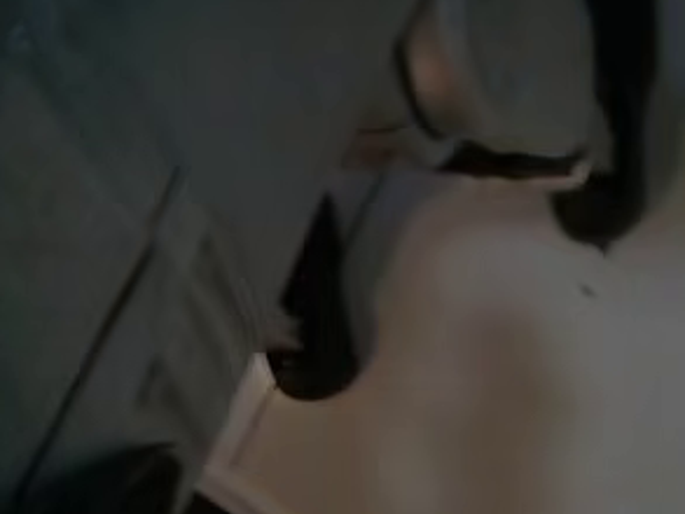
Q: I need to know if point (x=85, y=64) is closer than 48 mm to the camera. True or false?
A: False.
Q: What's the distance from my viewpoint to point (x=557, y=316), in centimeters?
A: It's roughly 59.4 cm from the lens.
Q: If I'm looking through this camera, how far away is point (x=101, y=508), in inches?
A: Depth: 3.5 in.
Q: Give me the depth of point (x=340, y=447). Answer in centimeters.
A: Around 65.9 cm.
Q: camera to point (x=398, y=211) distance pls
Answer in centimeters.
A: About 62.1 cm from the camera.
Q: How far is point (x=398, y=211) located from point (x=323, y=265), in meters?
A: Best guess: 0.060 m.
